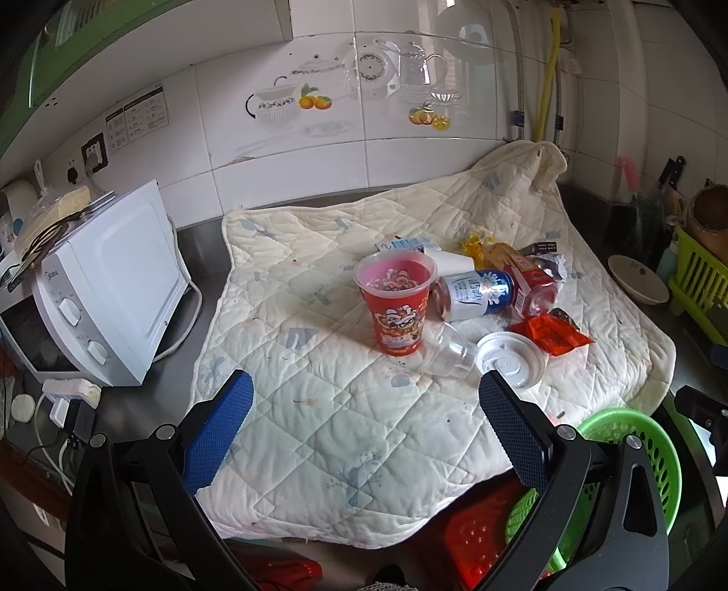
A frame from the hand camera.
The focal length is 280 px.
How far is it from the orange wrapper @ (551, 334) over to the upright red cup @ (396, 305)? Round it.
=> ~0.23 m
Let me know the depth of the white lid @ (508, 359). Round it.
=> ~0.32 m
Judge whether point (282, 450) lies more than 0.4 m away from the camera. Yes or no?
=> no
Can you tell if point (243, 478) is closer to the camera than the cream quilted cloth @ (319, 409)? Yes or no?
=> yes
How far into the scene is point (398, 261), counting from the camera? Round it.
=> ~0.34 m
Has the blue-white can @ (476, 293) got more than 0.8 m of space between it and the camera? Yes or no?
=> no
